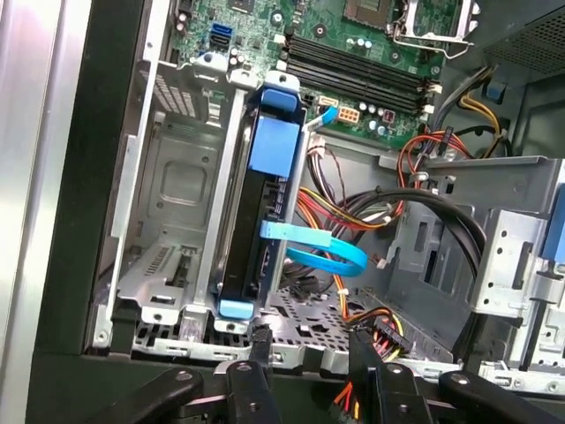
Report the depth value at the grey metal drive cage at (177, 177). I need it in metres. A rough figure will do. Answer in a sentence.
Looking through the camera, the grey metal drive cage at (177, 177) is about 0.31 meters away.
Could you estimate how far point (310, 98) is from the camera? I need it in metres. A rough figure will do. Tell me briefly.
Point (310, 98) has a depth from the camera of 0.31 meters.
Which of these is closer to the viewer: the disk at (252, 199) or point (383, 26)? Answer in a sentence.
In the depth comparison of the disk at (252, 199) and point (383, 26), the closer one is the disk at (252, 199).
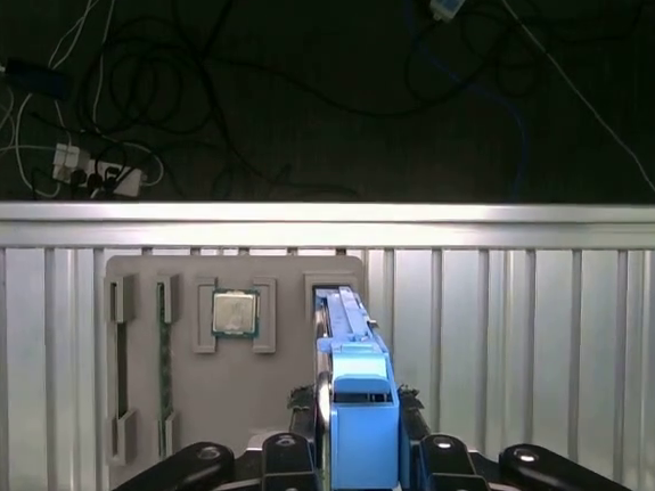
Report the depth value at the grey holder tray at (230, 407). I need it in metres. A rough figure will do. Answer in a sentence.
Looking through the camera, the grey holder tray at (230, 407) is about 0.36 meters away.
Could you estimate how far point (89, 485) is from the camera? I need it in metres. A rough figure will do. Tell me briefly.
Point (89, 485) has a depth from the camera of 0.37 meters.
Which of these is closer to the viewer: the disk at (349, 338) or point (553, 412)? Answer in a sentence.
In the depth comparison of the disk at (349, 338) and point (553, 412), the closer one is the disk at (349, 338).
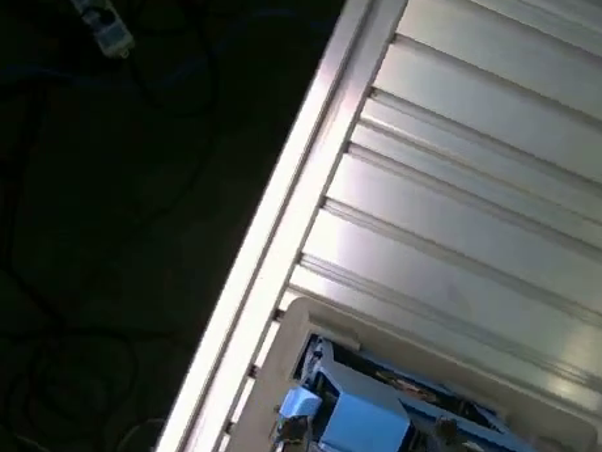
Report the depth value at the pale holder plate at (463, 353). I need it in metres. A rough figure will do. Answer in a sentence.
Looking through the camera, the pale holder plate at (463, 353) is about 0.33 meters away.
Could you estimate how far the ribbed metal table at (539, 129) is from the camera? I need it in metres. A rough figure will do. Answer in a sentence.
The ribbed metal table at (539, 129) has a depth from the camera of 0.33 meters.
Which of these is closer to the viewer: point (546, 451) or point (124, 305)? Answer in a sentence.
In the depth comparison of point (546, 451) and point (124, 305), the closer one is point (546, 451).
